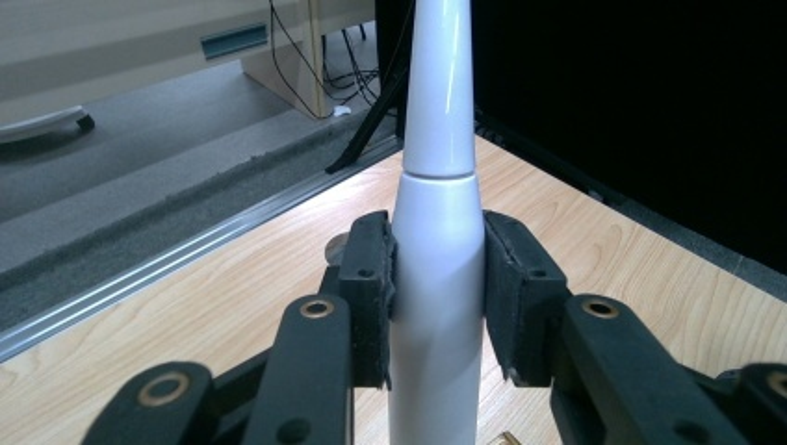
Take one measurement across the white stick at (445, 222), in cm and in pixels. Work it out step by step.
True size ≈ 2.0 cm
Edge pixels: (394, 221), (481, 223)
Size in pixels = √((481 - 394)² + (223 - 221)²) = 87 px
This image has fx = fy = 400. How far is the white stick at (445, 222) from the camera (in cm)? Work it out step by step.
Distance from the camera = focal length × true size / size in pixels = 400 × 2.0 / 87 = 9.2 cm
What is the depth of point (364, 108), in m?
1.70
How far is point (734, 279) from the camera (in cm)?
37.4
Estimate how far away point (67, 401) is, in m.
0.27
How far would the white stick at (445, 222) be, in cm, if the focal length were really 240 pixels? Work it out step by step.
Distance from the camera = focal length × true size / size in pixels = 240 × 2.0 / 87 = 5.5 cm
